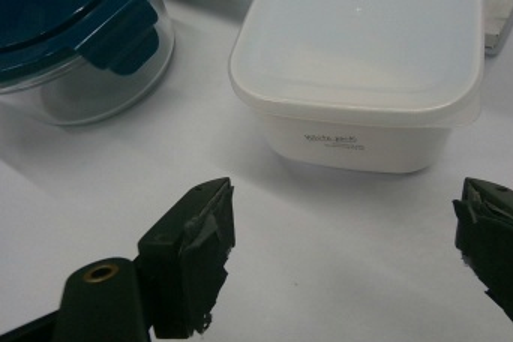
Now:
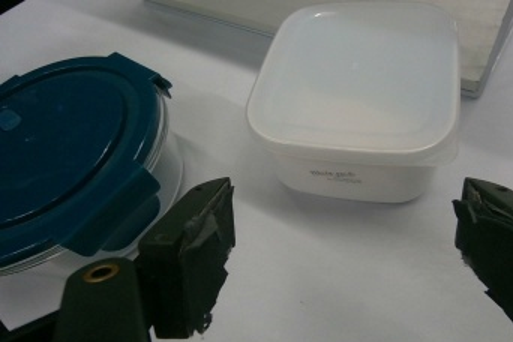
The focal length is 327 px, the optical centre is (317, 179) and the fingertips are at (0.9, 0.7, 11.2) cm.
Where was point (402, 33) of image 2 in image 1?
out of view
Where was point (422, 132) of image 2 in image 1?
[437, 89]
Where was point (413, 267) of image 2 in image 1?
[422, 245]
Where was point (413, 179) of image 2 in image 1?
[424, 144]
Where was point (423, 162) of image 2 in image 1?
[438, 124]
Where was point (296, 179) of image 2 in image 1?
[288, 145]
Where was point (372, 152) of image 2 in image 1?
[379, 111]
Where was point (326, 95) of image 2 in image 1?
[323, 44]
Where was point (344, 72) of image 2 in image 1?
[345, 19]
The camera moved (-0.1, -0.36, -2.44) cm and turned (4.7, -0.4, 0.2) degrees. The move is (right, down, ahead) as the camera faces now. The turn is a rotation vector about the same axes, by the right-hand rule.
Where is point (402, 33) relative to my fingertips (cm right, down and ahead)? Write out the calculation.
Same point in image 1: out of view, so can't triangulate
Estimated depth ≈ 19.5 cm
Right of the camera = (x - centre x) · depth / focal length = (402 - 317) · 19.5 / 327 = 5.1 cm
Down from the camera = (y - centre y) · depth / focal length = (33 - 179) · 19.5 / 327 = -8.7 cm
From the fingertips = (right, down, depth) - fingertips = (5.1, -8.7, 19.5) - (0.9, 0.7, 11.2) = (4.2, -9.4, 8.3) cm
Between the fingers? no
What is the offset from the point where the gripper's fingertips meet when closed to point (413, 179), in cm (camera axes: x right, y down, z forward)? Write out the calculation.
Same point in image 1: (424, 144)
Lens distortion: small
Without the rotation = (424, 144) rotated by (-4.7, 0.4, -0.2) degrees = (426, 171)
Shift in x = 426 - 413 = 13 px
Pixels from centre = 426 - 317 = 109 px
Depth = (focal length · move right - pixels from centre · move ahead) / shift = (327 · (-0.1) - 109 · (-2.44)) / 13 = (-32.7 - (-265.96)) / 13 = 233.26 / 13 = 17.9 cm
Right of the camera = (x - centre x) · depth / focal length = (413 - 317) · 17.9 / 327 = 5.3 cm
Down from the camera = (y - centre y) · depth / focal length = (179 - 179) · 17.9 / 327 = 0.0 cm
From the fingertips = (right, down, depth) - fingertips = (5.3, 0.0, 17.9) - (0.9, 0.7, 11.2) = (4.4, -0.7, 6.7) cm
Between the fingers? no
